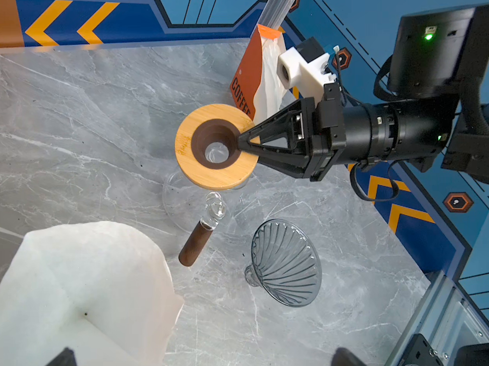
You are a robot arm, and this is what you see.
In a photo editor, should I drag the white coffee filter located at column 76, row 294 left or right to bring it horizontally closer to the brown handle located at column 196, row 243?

right

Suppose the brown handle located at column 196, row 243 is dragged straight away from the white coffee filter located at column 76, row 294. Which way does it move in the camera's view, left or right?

right

